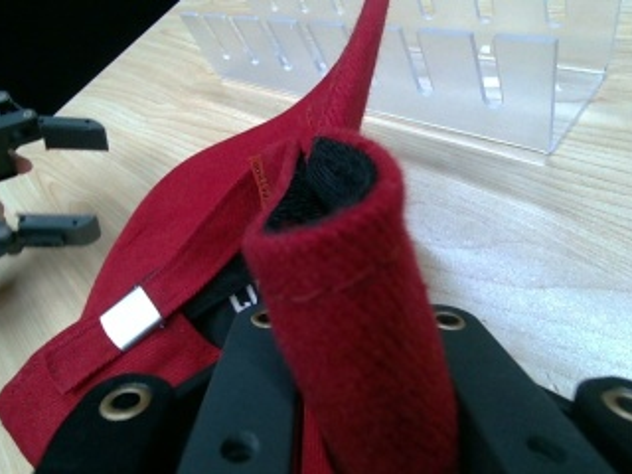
<question>Estimate the true distance between the spot at pixel column 565, row 180 and the rack at column 474, row 60. [centimetres] A rough figure will do.</question>
<answer>about 7 centimetres</answer>
<question>Estimate how far the spot at pixel column 220, row 380 lies from the spot at pixel column 599, row 301 in the physical scene. [centimetres] A rough figure will do.</question>
<answer>about 17 centimetres</answer>
<question>The spot at pixel column 131, row 257 farther than the rack at column 474, row 60 by? [centimetres] A rough figure will do.</question>
<answer>about 8 centimetres</answer>
